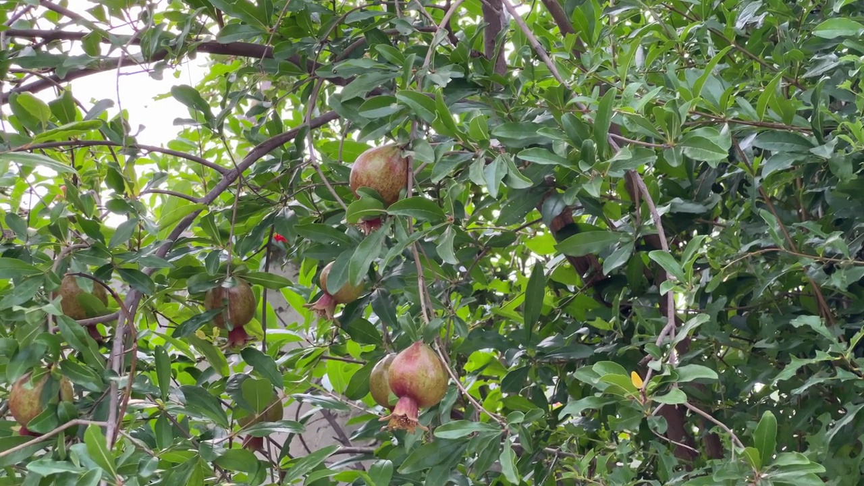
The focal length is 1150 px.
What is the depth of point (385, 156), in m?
1.148
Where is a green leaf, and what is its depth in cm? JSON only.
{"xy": [590, 242], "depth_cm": 125.0}
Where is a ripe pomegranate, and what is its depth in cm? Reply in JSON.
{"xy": [415, 385], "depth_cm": 108.9}
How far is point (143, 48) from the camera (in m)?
1.339
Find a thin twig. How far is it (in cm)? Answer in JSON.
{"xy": [115, 144], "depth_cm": 126.2}
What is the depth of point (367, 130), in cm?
123.6
